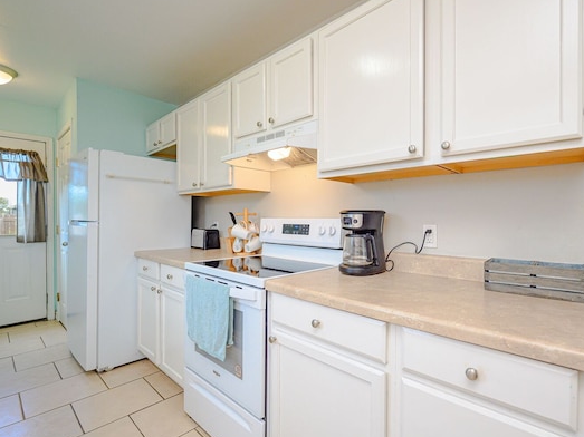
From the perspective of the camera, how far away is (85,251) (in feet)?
7.71

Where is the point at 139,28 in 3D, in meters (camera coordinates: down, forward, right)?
(-1.25, 2.10, -1.00)

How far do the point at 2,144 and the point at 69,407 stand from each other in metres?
2.95

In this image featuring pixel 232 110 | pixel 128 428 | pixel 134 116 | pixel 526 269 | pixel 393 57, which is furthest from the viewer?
pixel 134 116

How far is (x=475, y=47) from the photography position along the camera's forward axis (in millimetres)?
1047

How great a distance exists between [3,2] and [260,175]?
177 centimetres

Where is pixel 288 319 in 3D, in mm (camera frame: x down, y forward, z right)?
(413, 1225, -10)

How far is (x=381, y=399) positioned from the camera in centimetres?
92

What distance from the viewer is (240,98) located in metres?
2.05

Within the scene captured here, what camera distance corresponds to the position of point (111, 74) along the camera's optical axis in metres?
2.74

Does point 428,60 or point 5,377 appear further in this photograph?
point 5,377

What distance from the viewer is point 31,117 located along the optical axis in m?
3.57

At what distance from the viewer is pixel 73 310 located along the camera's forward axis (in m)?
2.60

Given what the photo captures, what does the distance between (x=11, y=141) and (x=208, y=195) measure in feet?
7.62

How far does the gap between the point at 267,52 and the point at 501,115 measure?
1838 millimetres

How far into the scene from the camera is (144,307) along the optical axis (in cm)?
238

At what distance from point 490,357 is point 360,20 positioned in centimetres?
142

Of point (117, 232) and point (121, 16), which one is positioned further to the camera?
point (117, 232)

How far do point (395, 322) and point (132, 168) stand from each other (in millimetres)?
2351

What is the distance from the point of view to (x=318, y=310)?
111 cm

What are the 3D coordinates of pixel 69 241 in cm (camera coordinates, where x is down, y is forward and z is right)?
(20, 273, -189)

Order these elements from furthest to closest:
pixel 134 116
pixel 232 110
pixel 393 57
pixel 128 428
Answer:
1. pixel 134 116
2. pixel 232 110
3. pixel 128 428
4. pixel 393 57

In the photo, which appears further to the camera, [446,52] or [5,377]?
[5,377]
